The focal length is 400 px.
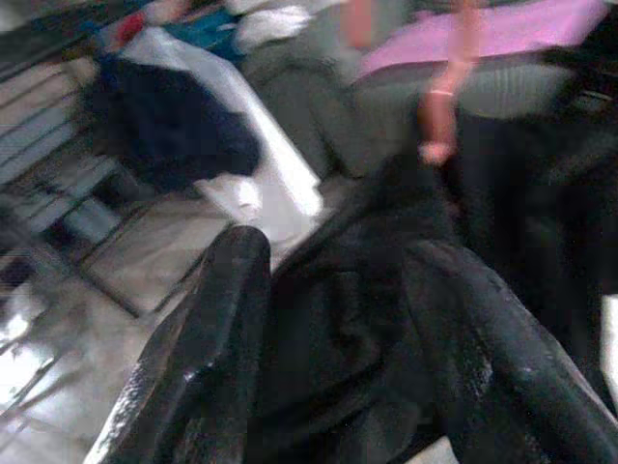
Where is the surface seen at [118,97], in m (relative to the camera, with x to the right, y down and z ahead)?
(-0.439, -0.305, 0.884)

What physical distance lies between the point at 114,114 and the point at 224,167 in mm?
273

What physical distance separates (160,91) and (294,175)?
1.196ft

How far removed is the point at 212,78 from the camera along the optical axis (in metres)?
0.915

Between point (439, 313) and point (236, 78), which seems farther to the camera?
point (236, 78)

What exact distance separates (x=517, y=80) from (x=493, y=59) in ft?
0.237

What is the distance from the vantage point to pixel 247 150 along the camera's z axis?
91.2cm

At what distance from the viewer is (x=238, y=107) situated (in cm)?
91.2

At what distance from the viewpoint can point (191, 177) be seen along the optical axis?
3.227 feet

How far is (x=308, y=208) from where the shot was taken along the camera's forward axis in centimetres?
106.0

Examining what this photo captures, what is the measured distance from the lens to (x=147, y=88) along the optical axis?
86.9cm

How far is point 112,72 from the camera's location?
871 millimetres

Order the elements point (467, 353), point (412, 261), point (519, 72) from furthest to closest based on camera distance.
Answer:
1. point (519, 72)
2. point (412, 261)
3. point (467, 353)

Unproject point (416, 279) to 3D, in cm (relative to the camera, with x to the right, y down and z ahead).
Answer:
(2.4, 1.1, 9.0)

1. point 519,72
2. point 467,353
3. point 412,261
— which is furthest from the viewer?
point 519,72

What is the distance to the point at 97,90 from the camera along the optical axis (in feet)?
2.930

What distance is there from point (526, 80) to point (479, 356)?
3.317 ft

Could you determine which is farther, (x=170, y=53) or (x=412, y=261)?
(x=170, y=53)

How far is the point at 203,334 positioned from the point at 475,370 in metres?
0.044

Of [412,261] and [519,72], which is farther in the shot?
[519,72]

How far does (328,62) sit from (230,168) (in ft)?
1.319

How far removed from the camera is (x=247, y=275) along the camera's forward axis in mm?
76

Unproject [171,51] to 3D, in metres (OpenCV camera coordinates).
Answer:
(-0.331, -0.424, 0.918)
